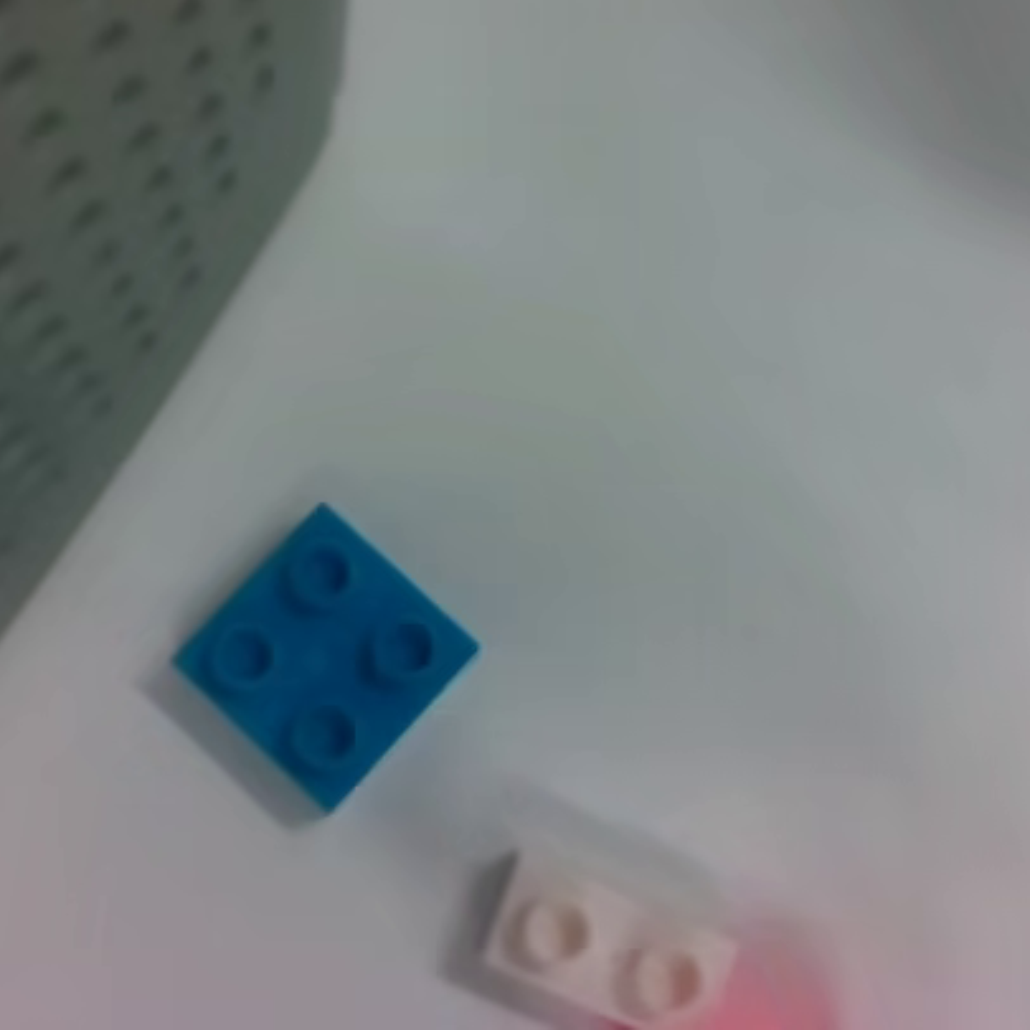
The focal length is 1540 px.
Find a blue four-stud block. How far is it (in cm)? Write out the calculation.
Pixel: (323, 650)
Opposite edges: (247, 738), (399, 574)
Apparent size = √((399 − 247)² + (738 − 574)²) = 224 px
True size ≈ 3.1 cm
Depth = focal length × true size / apparent size = 1540 × 3.1 / 224 = 21.3 cm
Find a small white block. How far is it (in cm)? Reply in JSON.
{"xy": [610, 952], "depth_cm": 20.8}
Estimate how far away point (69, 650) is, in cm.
22.4
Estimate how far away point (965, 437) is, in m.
0.24
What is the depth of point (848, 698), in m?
0.23
